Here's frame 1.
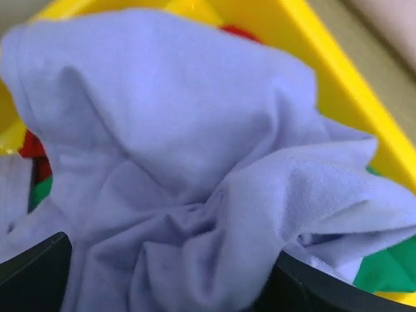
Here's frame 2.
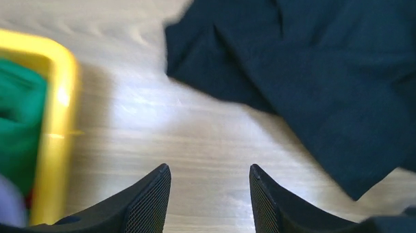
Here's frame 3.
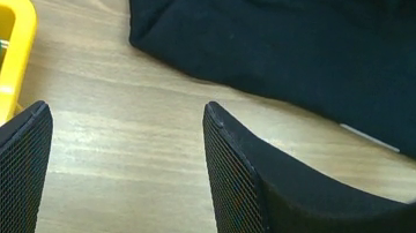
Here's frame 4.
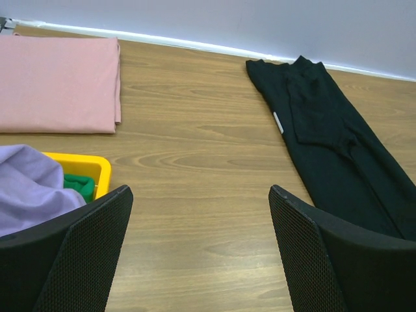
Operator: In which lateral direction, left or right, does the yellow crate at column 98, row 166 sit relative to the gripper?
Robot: left
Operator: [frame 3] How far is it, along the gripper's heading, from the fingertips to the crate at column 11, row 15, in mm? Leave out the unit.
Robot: 114
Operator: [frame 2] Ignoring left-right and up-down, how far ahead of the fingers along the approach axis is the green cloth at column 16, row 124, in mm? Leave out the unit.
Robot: 33
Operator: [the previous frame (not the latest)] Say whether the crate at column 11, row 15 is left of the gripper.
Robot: yes
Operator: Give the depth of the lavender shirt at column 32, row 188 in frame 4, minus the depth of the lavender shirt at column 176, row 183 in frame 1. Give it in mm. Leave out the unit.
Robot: 99
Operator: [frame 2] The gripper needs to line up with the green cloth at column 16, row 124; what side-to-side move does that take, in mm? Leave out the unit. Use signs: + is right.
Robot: -123
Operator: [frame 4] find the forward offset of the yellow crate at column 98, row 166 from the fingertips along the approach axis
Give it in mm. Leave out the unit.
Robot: 123
